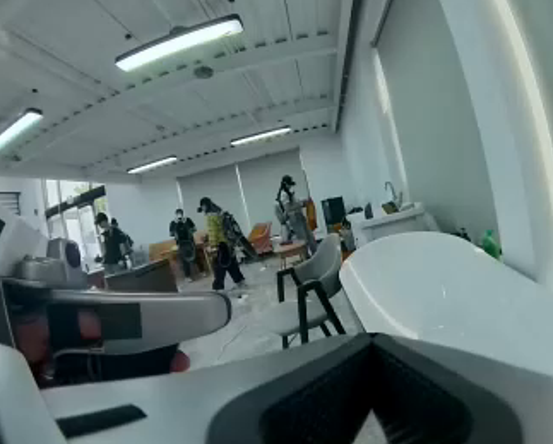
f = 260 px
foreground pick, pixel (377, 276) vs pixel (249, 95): pixel (377, 276)
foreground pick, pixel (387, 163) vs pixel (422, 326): pixel (422, 326)
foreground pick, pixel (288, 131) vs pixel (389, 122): pixel (389, 122)
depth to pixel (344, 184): 4.21 m
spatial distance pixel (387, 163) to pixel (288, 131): 2.42 m
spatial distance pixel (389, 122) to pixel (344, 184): 2.04 m
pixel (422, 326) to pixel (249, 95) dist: 3.58 m
